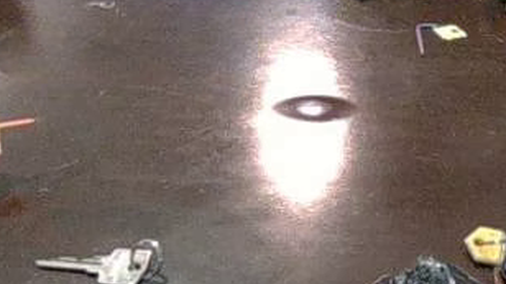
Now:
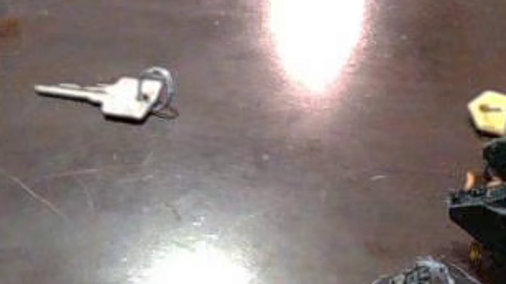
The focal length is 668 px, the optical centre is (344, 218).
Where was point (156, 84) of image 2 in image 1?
[147, 253]
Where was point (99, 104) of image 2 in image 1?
[95, 275]
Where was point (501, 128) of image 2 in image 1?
hidden
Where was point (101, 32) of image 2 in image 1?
[96, 206]
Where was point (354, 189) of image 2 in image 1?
out of view
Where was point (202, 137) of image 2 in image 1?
out of view
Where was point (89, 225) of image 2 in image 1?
out of view
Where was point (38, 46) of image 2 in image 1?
[39, 223]
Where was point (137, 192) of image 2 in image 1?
out of view
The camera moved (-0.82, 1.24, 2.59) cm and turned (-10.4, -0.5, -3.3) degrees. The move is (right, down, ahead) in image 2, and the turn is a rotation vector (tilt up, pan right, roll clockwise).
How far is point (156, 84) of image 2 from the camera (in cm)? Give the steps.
Same point in image 1: (147, 253)
Lens distortion: small
Without the rotation = (147, 253) rotated by (10.4, 0.5, 3.3) degrees = (153, 120)
Shift in y = 120 - 84 = 36 px
Pixels from centre = 120 - 218 = -98 px
Depth = (focal length * move down - pixels from centre * move ahead) / shift = (668 * 1.24 - (-98) * 2.59) / 36 = (828.32 - (-253.82)) / 36 = 1082.14 / 36 = 30.1 cm
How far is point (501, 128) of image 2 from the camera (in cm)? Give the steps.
Same point in image 1: hidden, so can't triangulate
Depth: about 28.7 cm
